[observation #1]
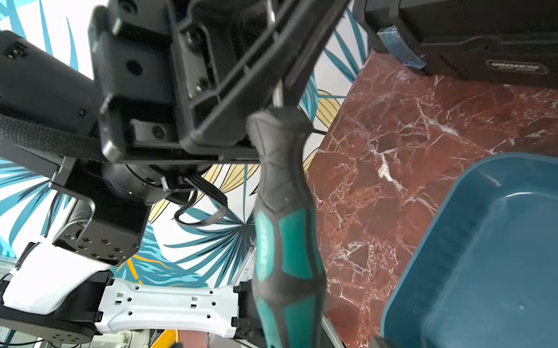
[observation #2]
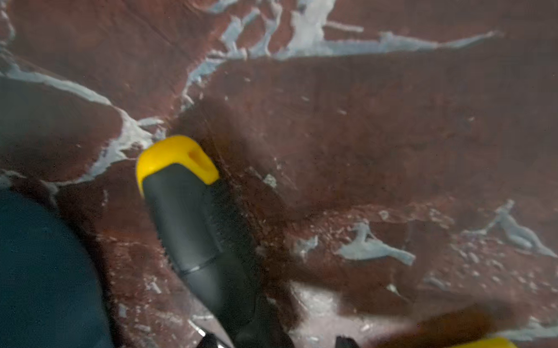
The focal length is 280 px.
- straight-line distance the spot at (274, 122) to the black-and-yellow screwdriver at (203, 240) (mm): 42
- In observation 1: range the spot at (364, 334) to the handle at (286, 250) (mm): 383
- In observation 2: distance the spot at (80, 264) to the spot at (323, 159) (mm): 98
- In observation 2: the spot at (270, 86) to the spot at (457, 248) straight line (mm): 79
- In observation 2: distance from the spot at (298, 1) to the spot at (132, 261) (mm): 111
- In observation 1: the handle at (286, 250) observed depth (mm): 101
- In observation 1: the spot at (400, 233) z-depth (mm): 422
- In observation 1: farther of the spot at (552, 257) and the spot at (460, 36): spot at (460, 36)
